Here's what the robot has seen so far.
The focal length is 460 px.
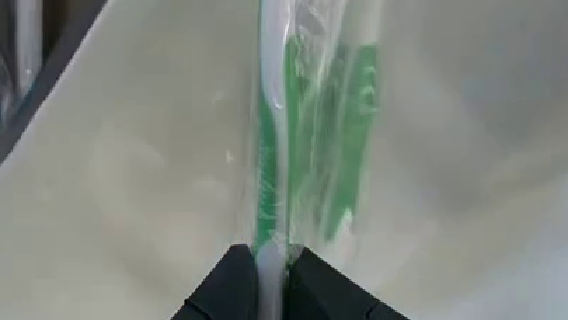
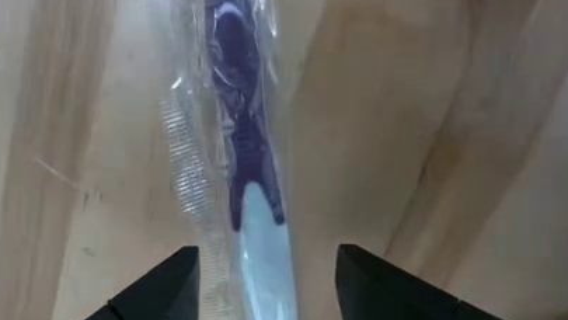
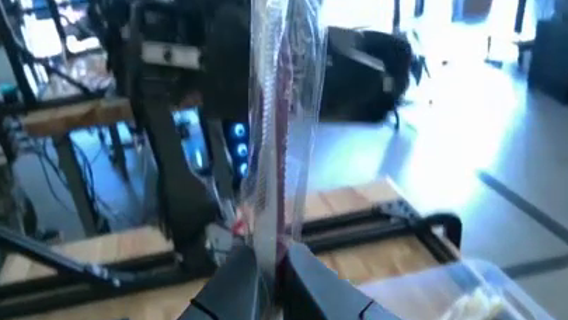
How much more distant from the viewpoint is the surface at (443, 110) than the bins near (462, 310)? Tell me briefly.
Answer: Approximately 114 inches.
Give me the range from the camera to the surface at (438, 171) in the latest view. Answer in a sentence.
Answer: It's 105 inches away.
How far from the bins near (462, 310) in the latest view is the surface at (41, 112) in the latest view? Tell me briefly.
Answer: ~61 inches
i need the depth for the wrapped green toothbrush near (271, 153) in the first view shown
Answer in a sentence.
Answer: The camera is 4 inches from the wrapped green toothbrush near (271, 153) in the first view shown.
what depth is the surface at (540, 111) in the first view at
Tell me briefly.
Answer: Roughly 7 inches.
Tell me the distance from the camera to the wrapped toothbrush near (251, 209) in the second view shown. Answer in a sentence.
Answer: The wrapped toothbrush near (251, 209) in the second view shown sits about 4 inches away.
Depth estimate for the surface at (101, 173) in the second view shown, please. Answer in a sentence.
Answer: It's about 4 inches away.
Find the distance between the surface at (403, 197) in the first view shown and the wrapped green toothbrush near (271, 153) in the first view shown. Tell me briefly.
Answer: Roughly 3 inches in a straight line.
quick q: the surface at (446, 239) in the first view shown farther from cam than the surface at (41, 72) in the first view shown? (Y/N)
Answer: Y
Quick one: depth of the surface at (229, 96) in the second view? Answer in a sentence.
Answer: I'd say 4 inches.
